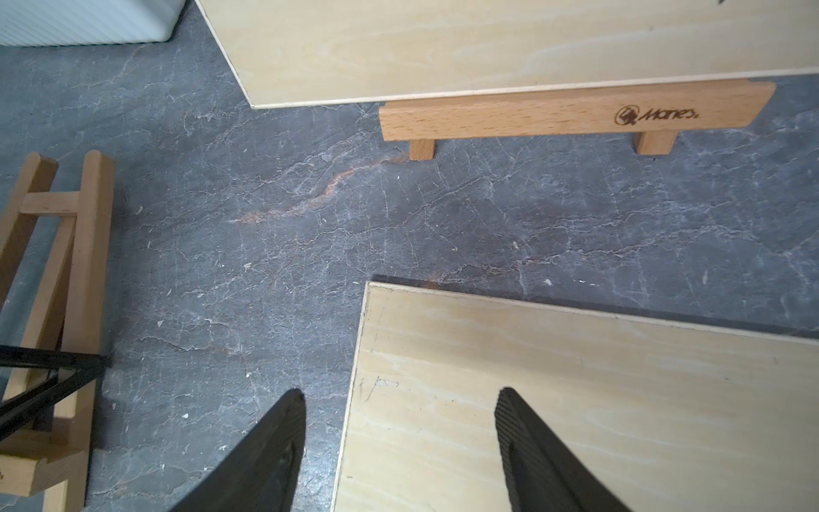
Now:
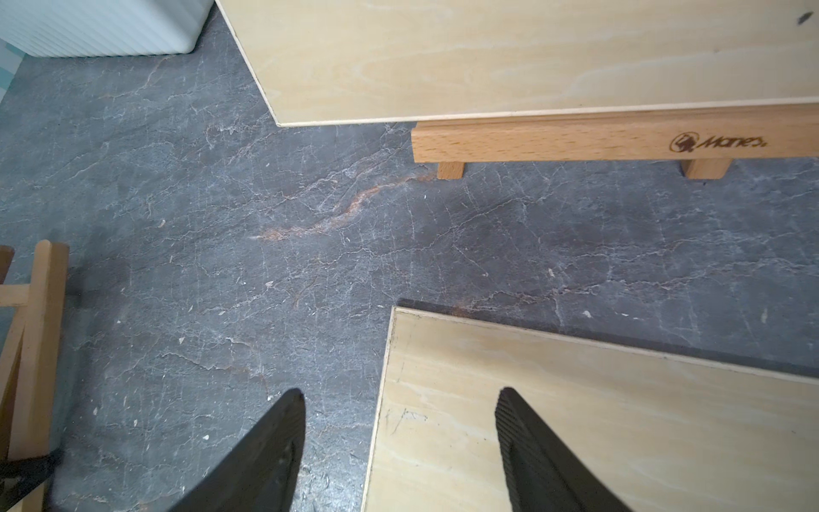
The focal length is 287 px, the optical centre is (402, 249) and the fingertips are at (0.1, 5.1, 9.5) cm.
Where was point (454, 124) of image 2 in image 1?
[419, 102]
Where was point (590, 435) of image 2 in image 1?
[548, 392]
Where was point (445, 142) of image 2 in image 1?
[411, 120]
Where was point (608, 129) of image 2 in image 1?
[558, 104]
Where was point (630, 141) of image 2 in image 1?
[579, 115]
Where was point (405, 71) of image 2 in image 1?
[371, 50]
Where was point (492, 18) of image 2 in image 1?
out of view
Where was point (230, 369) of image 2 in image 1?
[208, 349]
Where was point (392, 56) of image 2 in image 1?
[358, 37]
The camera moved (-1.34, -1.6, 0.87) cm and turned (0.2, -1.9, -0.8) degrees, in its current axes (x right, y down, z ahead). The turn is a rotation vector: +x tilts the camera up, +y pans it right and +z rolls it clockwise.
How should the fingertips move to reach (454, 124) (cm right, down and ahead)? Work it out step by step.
In image 1: (419, 102)
Lens distortion: small
Without the rotation = (419, 102) rotated by (-0.2, 1.9, 0.8) degrees = (431, 103)
Disparity in x = 431 - 454 = -23 px
Pixels from centre = 431 - 402 = 29 px
Depth = (focal length * move right - pixels from centre * move ahead) / disparity = (287 * (-1.34) - 29 * 0.87) / (-23) = (-384.58 - 25.23) / (-23) = -409.81 / (-23) = 17.8 cm
Right of the camera ≈ 3.2 cm
Down from the camera ≈ -7.2 cm
Offset = (right, down, depth) - fingertips = (3.2, -7.2, 17.8) - (0.1, 5.1, 9.5) = (3.1, -12.3, 8.3) cm
Between the fingers? no
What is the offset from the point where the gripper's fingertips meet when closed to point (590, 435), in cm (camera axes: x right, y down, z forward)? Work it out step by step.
In image 1: (548, 392)
Lens distortion: small
Without the rotation = (548, 392) rotated by (-0.2, 1.9, 0.8) degrees = (558, 398)
Disparity in y = 398 - 435 = -37 px
Pixels from centre = 398 - 249 = 149 px
Depth = (focal length * move down - pixels from centre * move ahead) / disparity = (287 * (-1.6) - 149 * 0.87) / (-37) = (-459.2 - 129.63) / (-37) = -588.83 / (-37) = 15.9 cm
Right of the camera ≈ 10.4 cm
Down from the camera ≈ 9.7 cm
Offset = (right, down, depth) - fingertips = (10.4, 9.7, 15.9) - (0.1, 5.1, 9.5) = (10.3, 4.6, 6.4) cm
Between the fingers? no
